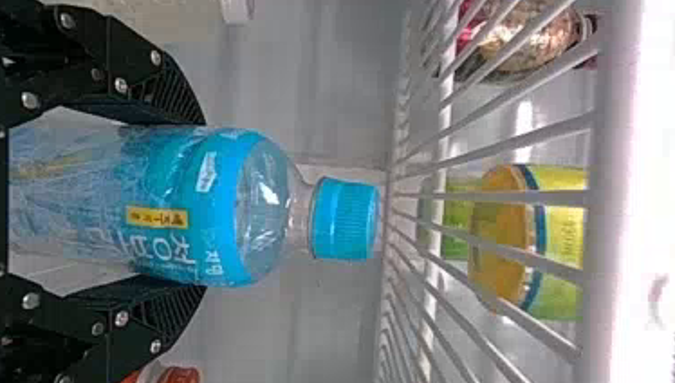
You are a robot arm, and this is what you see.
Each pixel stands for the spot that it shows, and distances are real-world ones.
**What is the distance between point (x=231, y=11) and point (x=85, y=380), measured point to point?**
Straight line: 22.8cm.

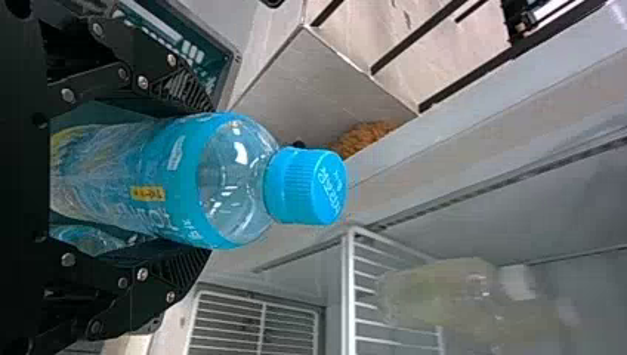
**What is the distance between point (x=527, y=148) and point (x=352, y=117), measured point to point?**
Straight line: 106.4cm.

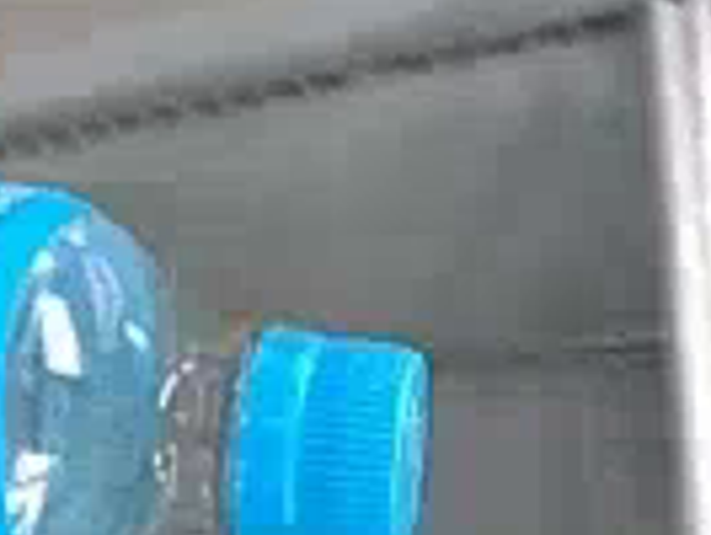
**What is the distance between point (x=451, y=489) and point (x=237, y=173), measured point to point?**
Straight line: 26.2cm.

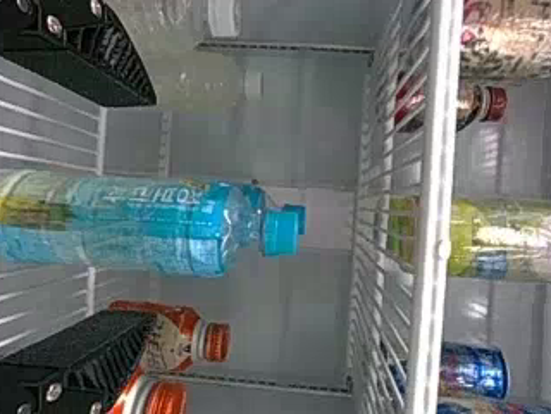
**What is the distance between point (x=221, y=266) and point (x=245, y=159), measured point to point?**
Straight line: 32.2cm.

